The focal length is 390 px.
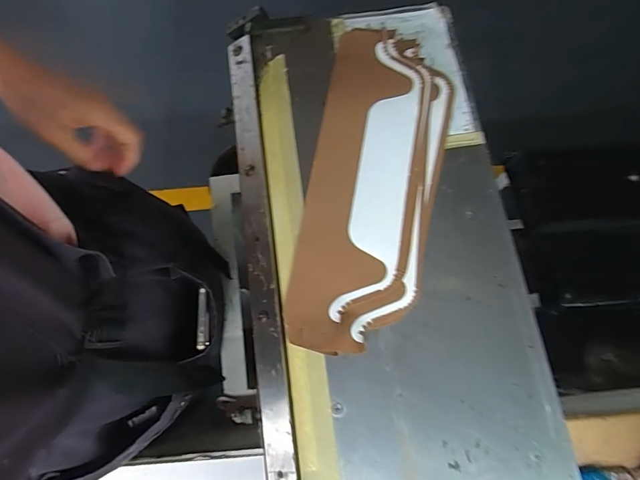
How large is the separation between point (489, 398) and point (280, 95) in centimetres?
45.0

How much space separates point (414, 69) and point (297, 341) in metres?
0.386

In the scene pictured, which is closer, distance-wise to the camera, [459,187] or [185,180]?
[459,187]

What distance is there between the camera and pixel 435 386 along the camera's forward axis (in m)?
0.423

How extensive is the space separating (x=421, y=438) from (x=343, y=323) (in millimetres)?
144

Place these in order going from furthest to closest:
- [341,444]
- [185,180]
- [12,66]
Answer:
[185,180]
[341,444]
[12,66]

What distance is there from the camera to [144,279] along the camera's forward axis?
0.388 meters

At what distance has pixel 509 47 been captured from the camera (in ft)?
6.774

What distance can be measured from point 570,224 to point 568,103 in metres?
1.570

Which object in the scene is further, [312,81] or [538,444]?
[312,81]

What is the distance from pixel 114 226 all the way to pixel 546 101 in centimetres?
230.5

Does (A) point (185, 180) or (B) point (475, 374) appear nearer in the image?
(B) point (475, 374)

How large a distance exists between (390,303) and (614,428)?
38.9cm

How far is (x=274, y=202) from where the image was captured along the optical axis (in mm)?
477

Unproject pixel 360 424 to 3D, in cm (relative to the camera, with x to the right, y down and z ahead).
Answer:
(4.3, 19.7, 41.4)

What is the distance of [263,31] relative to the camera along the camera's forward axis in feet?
1.796

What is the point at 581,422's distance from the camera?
0.542m

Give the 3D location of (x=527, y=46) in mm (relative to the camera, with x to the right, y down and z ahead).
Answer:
(1087, -1012, 2023)

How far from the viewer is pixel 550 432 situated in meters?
0.411

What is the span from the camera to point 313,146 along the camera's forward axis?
49.7 cm

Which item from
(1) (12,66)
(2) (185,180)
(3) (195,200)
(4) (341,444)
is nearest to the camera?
(1) (12,66)

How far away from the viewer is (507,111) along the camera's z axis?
2.140 metres

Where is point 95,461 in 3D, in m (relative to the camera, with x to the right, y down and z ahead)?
(-0.219, 0.216, 0.377)
